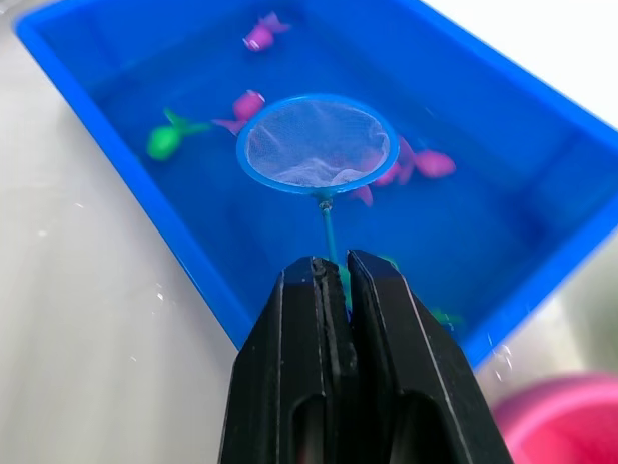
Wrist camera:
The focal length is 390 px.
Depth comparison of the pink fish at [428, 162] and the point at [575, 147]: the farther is the pink fish at [428, 162].
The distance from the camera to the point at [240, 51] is 28.7 centimetres.
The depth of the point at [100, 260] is 25.1 centimetres.
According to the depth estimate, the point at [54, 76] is 21.4 centimetres from the camera.
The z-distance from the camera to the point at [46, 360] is 22.5 centimetres.
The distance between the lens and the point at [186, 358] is 22.1 centimetres.
